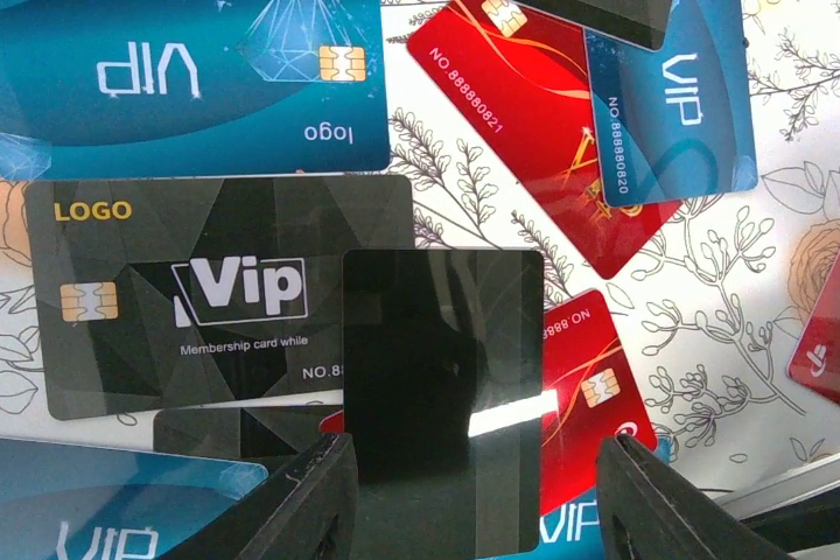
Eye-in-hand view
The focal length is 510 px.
How far across, left or right, is the blue VIP card at (x=142, y=88) from the jaws?
A) 77 mm to the left B) 77 mm to the right

A) 77 mm to the left

Is the black VIP card at (x=188, y=267) rightward of where the gripper currently is?
A) Yes B) No

B) No

wrist view, how much up or down to line the jaws with the black VIP card at (x=188, y=267)?
A) 24 mm up B) 24 mm down

A) 24 mm up

How much more forward travel do the fingers need to be level with the blue VIP card at (x=142, y=88)?
A) 49 mm B) 86 mm

A) 49 mm

Compute the distance along the gripper's forward axis from the finger tips to the black VIP card at (x=188, y=267).
A) 36 mm B) 59 mm C) 22 mm D) 96 mm

A) 36 mm

